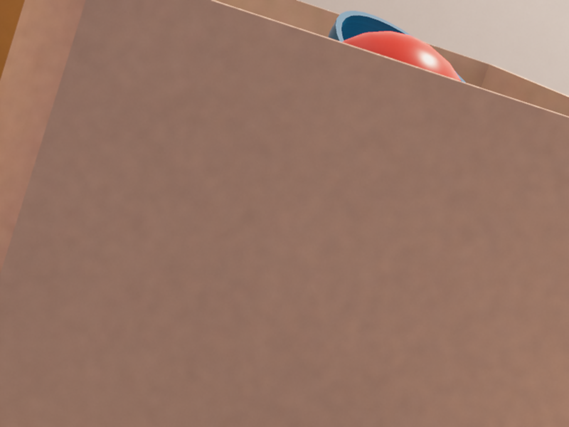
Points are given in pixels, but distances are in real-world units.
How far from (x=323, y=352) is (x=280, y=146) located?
0.072m

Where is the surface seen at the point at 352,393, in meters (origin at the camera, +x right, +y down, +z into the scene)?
(0.023, 0.060, 0.567)

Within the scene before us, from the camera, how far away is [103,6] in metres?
0.526

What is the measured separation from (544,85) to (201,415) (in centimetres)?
294.5

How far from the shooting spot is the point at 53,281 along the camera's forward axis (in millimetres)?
541

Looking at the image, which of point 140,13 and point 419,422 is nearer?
point 140,13

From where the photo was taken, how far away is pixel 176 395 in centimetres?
55.6

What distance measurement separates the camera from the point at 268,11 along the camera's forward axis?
0.913 m

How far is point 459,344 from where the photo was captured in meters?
0.570

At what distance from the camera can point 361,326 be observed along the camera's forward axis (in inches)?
22.14

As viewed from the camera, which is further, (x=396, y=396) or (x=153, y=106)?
(x=396, y=396)

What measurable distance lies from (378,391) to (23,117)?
178 mm

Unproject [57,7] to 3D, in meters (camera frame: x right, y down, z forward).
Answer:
(-0.086, -0.078, 0.639)

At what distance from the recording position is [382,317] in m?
0.563

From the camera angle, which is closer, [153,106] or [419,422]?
[153,106]

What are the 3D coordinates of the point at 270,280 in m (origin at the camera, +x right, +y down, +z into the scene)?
(-0.005, 0.022, 0.553)

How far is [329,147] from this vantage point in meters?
0.548

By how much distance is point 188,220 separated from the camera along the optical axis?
21.44 inches

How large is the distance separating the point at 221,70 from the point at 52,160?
0.200 feet

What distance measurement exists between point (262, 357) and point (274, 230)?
0.142ft

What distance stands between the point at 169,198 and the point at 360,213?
0.064 metres
